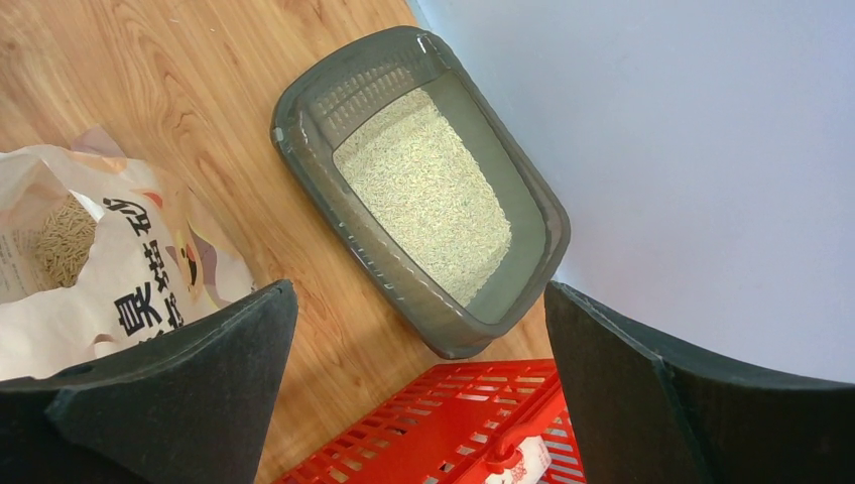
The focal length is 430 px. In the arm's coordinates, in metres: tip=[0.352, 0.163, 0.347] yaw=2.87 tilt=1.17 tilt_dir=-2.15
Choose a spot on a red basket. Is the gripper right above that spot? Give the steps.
Red basket: pixel (441, 436)
Spot straight below the gripper: (220, 312)
Error right in the picture ≈ 0.144 m
Error up in the picture ≈ -0.101 m
Picture right, in the arm's axes = (cos(yaw), sin(yaw)) = (cos(2.87), sin(2.87)) = (-0.963, 0.268)
Picture up, in the arm's axes = (-sin(yaw), cos(yaw)) = (-0.268, -0.963)
Move = error right * picture right + error up * picture up = 0.144 * (-0.963, 0.268) + (-0.101) * (-0.268, -0.963) = (-0.112, 0.136) m
Target = tip + move = (0.352, 0.163) + (-0.112, 0.136) = (0.240, 0.299) m
Length of the move = sqrt((-0.112)^2 + 0.136^2) = 0.176 m
Lined up (within 0.02 m)? 0.176 >= 0.02, so no
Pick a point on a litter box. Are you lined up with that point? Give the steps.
Litter box: pixel (399, 61)
Spot straight below the gripper: (220, 312)
Error right in the picture ≈ 0.146 m
Error up in the picture ≈ 0.275 m
Picture right, in the arm's axes = (cos(yaw), sin(yaw)) = (cos(2.87), sin(2.87)) = (-0.963, 0.268)
Picture up, in the arm's axes = (-sin(yaw), cos(yaw)) = (-0.268, -0.963)
Move = error right * picture right + error up * picture up = 0.146 * (-0.963, 0.268) + 0.275 * (-0.268, -0.963) = (-0.214, -0.226) m
Target = tip + move = (0.352, 0.163) + (-0.214, -0.226) = (0.138, -0.063) m
Length of the move = sqrt((-0.214)^2 + (-0.226)^2) = 0.311 m
Lined up (within 0.02 m)? 0.311 >= 0.02, so no
